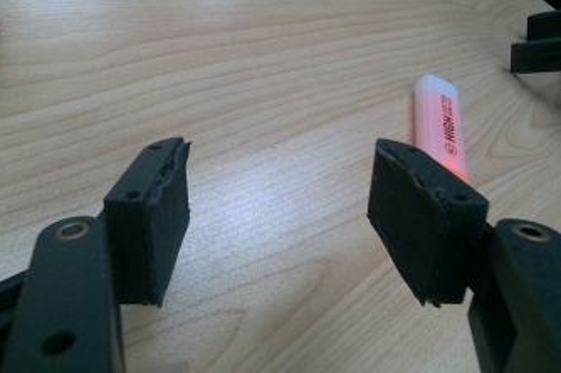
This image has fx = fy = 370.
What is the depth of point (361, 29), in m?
0.252
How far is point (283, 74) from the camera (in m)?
0.195
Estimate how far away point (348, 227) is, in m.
0.151
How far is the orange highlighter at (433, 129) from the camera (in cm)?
20.6
